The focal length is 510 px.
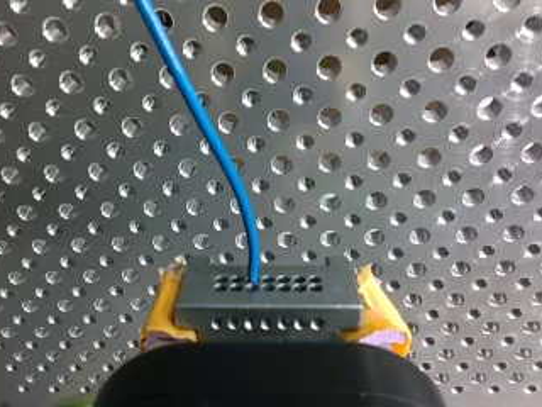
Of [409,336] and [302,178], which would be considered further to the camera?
[302,178]

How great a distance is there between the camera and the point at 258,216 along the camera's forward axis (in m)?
0.231

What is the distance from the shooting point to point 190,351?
82 mm

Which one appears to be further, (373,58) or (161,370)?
(373,58)

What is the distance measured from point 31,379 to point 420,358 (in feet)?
0.764

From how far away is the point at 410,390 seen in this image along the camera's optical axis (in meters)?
0.078

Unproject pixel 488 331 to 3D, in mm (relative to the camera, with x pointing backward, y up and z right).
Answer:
(-266, -66, 113)

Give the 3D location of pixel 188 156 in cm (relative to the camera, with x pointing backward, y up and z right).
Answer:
(-21.6, 2.0, -3.5)

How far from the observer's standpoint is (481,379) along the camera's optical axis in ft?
0.943

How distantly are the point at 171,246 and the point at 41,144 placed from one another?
7.3cm

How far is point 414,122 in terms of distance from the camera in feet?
0.667

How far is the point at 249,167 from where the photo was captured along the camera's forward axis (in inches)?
8.57

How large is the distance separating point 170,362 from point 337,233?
16.2 cm

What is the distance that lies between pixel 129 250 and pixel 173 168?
0.175 ft

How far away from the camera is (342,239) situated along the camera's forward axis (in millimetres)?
237

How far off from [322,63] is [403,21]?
0.104 feet

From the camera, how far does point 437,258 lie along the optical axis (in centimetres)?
24.0

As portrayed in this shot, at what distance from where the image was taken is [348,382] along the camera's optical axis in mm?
76

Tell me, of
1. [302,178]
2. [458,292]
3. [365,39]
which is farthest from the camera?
[458,292]

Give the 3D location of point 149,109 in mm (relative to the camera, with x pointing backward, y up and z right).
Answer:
(-206, 38, -49)

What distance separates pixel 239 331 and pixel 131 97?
0.124 m

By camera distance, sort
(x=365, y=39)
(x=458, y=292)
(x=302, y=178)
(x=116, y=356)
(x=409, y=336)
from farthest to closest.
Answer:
(x=116, y=356) → (x=458, y=292) → (x=302, y=178) → (x=365, y=39) → (x=409, y=336)
